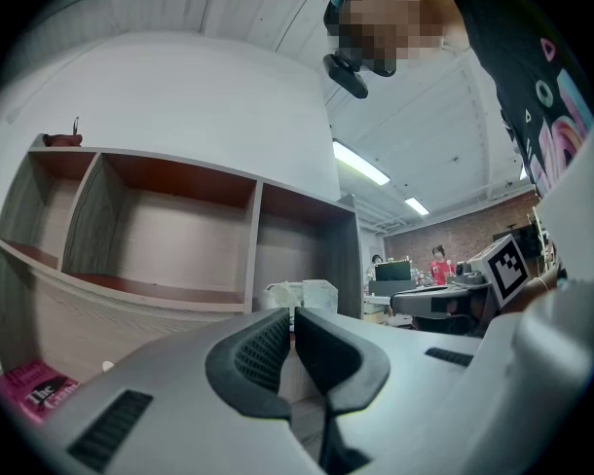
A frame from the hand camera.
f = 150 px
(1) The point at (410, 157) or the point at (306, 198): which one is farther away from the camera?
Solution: The farther one is the point at (410, 157).
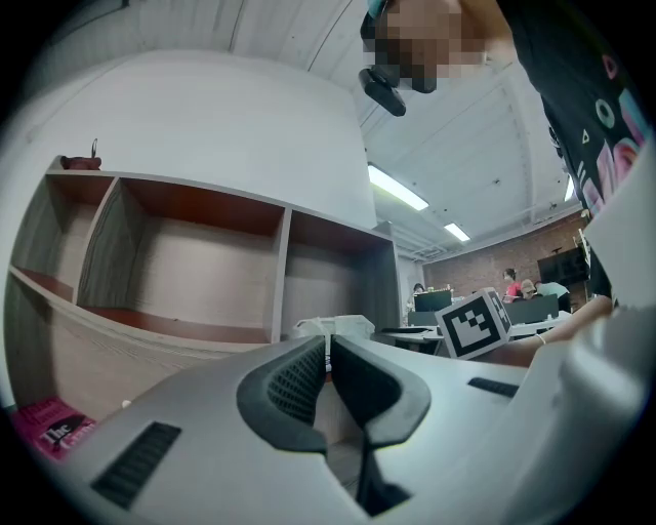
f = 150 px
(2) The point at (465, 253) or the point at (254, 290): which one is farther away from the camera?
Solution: The farther one is the point at (465, 253).
